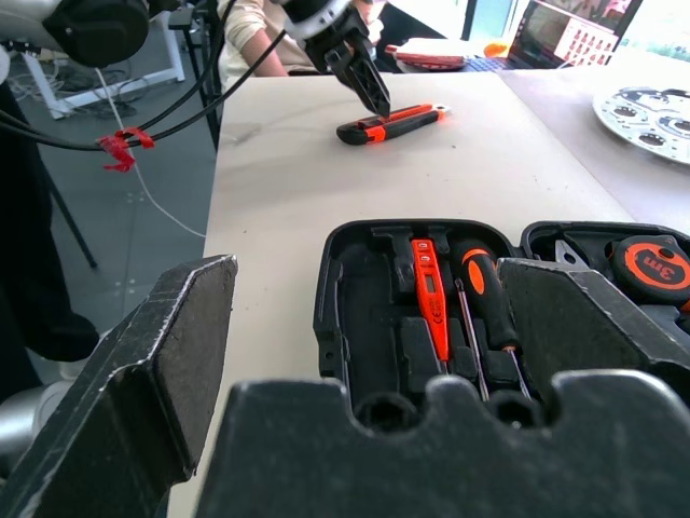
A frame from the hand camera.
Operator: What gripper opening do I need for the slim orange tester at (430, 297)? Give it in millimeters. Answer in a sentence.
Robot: The estimated width of the slim orange tester at (430, 297) is 18mm.
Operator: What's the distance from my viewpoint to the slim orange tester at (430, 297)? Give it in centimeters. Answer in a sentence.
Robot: Looking through the camera, the slim orange tester at (430, 297) is about 28.1cm away.
